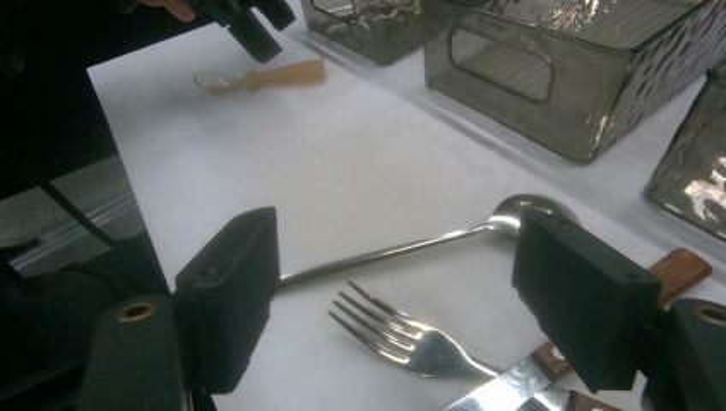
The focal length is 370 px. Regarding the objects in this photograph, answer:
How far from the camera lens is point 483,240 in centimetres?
21.0

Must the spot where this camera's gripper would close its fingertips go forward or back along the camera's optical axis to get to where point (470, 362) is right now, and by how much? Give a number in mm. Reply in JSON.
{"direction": "forward", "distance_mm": 54}

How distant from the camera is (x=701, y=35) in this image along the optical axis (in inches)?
8.65

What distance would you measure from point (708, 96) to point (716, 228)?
6.8 centimetres

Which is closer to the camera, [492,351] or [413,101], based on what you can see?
[492,351]

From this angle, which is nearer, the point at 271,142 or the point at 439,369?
the point at 439,369

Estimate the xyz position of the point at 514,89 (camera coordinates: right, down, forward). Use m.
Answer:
(0.099, -0.076, 0.243)

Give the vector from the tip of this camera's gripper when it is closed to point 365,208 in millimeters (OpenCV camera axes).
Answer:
(-7, -5, 127)

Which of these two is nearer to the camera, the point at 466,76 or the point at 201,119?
the point at 466,76

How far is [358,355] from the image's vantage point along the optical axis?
0.178m

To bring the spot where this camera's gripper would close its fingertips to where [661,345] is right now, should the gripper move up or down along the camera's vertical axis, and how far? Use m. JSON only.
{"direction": "down", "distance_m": 0.017}

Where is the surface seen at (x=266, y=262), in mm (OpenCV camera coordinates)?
(-23, 14, 89)

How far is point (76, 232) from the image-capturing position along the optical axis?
1188mm

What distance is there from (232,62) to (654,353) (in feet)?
1.414

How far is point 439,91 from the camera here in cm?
31.1

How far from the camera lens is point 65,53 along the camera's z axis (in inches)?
41.00

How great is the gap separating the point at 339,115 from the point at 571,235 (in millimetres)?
252

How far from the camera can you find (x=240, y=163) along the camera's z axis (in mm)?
288

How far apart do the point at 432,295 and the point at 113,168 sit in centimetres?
150.3

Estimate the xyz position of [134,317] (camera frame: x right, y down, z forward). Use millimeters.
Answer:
(-39, 19, 63)

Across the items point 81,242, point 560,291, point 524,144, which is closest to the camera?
point 560,291

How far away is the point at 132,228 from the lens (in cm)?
115.8

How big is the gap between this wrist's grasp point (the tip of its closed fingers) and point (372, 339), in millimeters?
90

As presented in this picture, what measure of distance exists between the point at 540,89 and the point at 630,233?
9.7cm

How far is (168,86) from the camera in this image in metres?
0.390

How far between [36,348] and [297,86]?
0.895 ft

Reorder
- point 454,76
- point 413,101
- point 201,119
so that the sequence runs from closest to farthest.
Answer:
point 454,76
point 413,101
point 201,119
